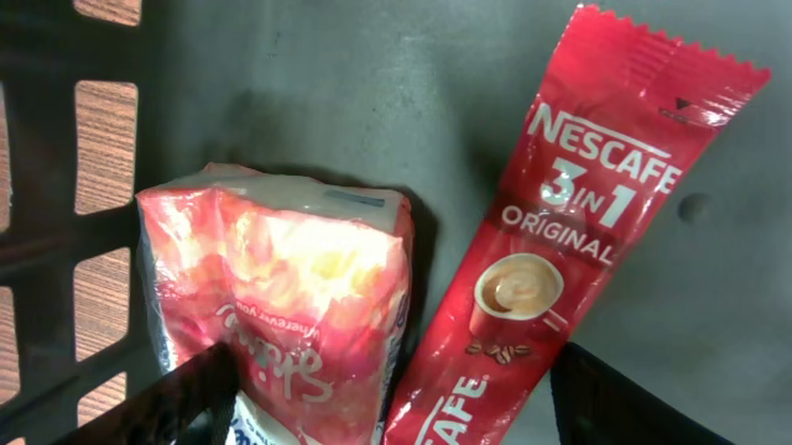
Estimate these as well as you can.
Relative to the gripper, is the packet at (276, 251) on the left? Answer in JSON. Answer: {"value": true}
